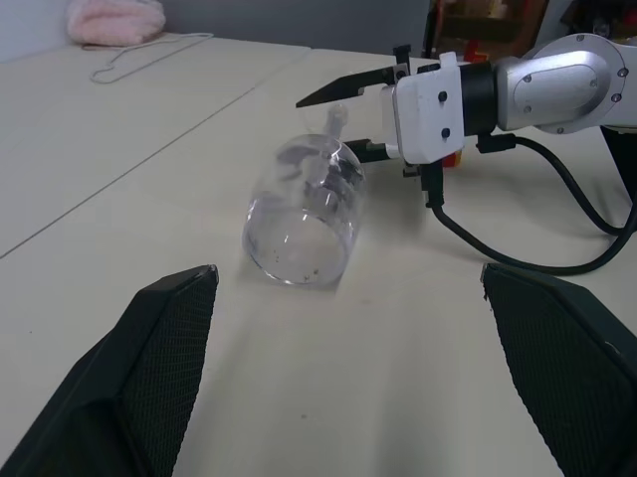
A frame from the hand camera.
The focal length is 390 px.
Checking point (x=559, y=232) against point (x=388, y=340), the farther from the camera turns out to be point (x=559, y=232).
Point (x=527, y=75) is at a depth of 23.5 centimeters.
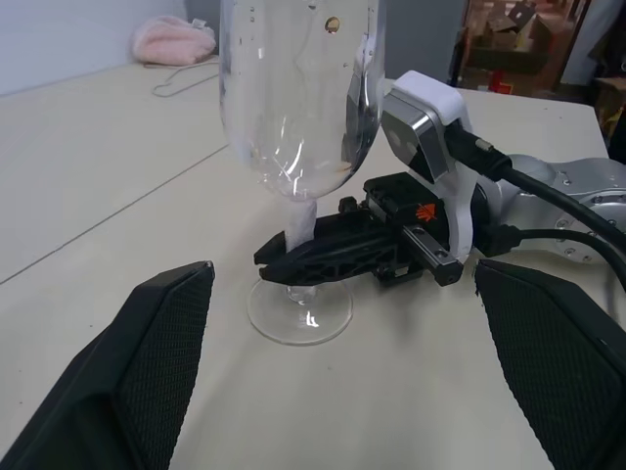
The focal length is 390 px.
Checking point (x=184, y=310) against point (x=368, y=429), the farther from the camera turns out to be point (x=368, y=429).
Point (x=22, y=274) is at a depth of 25.9 centimeters.
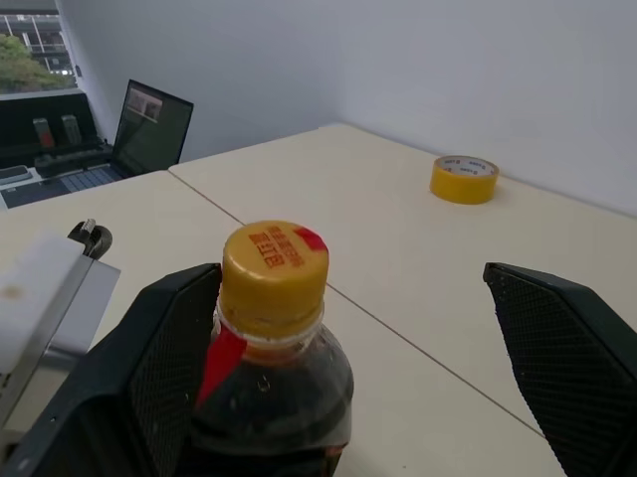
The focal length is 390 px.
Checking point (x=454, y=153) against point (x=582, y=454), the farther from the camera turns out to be point (x=454, y=153).
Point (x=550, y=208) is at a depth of 51.3 centimeters.
